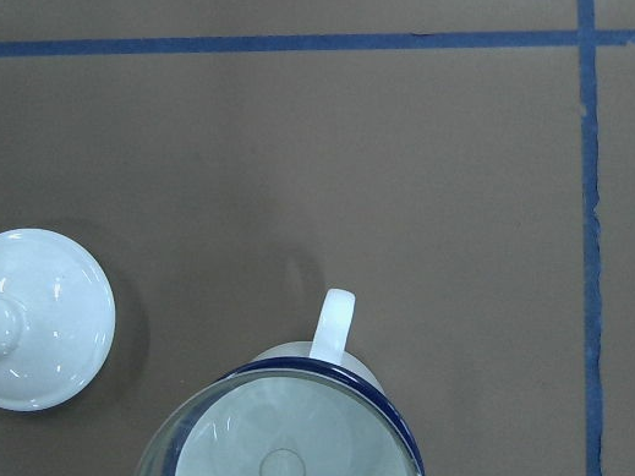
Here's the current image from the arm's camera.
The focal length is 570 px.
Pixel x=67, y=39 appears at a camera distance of 35 centimeters.
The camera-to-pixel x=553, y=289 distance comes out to 33 centimeters.
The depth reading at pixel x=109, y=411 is 34 centimeters.
